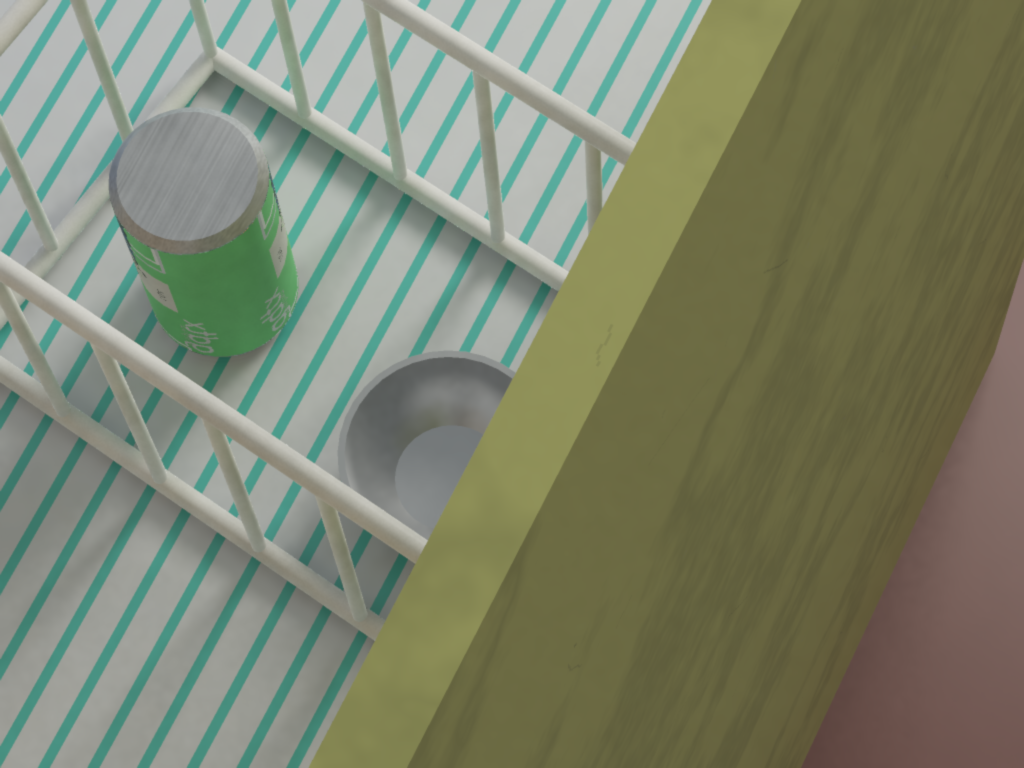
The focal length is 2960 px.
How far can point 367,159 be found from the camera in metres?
1.330

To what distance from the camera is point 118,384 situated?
1.167m

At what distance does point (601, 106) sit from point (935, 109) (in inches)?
9.76

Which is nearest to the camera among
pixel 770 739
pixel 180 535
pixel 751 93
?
pixel 751 93

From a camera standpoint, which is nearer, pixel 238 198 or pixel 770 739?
pixel 238 198

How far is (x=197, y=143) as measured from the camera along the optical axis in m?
1.212

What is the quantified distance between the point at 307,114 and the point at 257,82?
0.097 feet

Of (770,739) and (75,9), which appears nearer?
(75,9)

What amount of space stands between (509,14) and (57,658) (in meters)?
0.361

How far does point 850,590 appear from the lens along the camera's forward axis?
185.7cm

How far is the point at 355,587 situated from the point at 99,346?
0.534ft

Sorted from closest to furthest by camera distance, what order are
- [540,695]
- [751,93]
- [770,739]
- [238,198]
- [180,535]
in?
1. [751,93]
2. [540,695]
3. [238,198]
4. [180,535]
5. [770,739]

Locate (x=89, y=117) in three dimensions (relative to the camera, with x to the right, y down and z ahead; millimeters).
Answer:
(-193, -122, 1354)

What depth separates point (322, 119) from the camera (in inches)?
52.63

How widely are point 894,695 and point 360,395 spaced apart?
3.347 ft

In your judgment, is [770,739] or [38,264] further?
[770,739]

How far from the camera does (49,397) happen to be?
49.97 inches

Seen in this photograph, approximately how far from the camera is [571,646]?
0.825 meters

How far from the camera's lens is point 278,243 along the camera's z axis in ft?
4.098

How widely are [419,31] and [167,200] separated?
0.426 feet

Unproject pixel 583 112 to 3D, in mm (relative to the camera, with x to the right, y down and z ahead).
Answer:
(28, -105, 1141)

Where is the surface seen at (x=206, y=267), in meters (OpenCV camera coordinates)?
(-0.125, -0.048, 1.213)

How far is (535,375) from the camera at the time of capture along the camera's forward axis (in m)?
0.697
